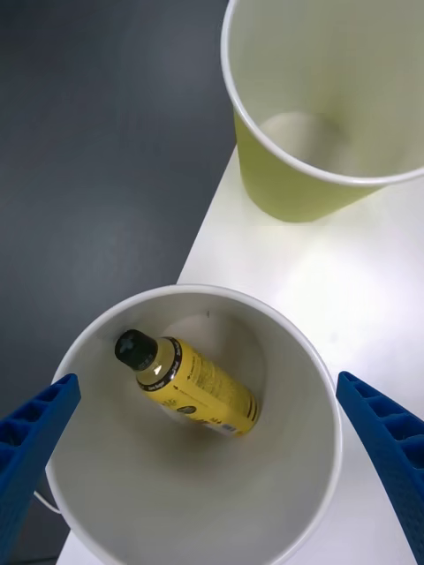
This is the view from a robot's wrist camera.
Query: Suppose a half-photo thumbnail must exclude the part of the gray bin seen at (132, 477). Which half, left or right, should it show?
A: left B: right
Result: B
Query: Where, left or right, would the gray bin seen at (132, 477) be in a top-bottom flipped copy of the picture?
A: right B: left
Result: B
